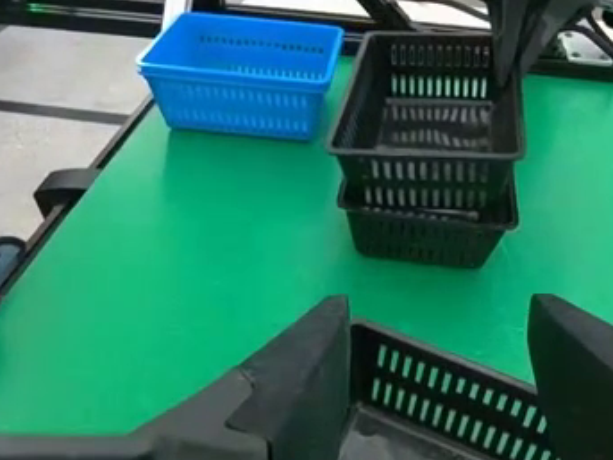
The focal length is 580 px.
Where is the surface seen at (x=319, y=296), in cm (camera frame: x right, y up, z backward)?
(0.9, -4.1, -36.3)

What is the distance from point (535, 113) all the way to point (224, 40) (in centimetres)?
30.0

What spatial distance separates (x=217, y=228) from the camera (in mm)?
413

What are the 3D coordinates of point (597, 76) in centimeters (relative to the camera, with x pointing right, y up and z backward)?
(30.5, 16.1, -57.0)

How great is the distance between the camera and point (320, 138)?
1.628 feet

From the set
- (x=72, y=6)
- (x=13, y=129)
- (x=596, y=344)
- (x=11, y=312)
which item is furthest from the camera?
(x=13, y=129)

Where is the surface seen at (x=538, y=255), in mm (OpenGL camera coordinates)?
(160, -17, -384)

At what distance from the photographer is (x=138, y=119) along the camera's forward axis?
0.527 m

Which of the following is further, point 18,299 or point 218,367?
point 18,299

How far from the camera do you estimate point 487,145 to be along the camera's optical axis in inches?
17.18

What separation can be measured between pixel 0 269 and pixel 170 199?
0.373 ft

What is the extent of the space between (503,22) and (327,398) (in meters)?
0.353

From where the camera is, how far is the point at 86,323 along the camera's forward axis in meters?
0.354

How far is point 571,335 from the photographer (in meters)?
0.083

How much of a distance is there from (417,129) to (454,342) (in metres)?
0.195

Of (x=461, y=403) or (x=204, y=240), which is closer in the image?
(x=461, y=403)

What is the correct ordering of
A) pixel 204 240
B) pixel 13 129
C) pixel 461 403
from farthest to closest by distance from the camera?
pixel 13 129, pixel 204 240, pixel 461 403

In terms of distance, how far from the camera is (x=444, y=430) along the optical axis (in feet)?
0.926

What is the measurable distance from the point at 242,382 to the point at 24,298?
0.337 m

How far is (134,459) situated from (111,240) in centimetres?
38.7

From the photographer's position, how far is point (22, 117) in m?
2.143

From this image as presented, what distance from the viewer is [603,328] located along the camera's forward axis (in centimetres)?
8.4

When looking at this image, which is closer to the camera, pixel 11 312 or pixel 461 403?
pixel 461 403
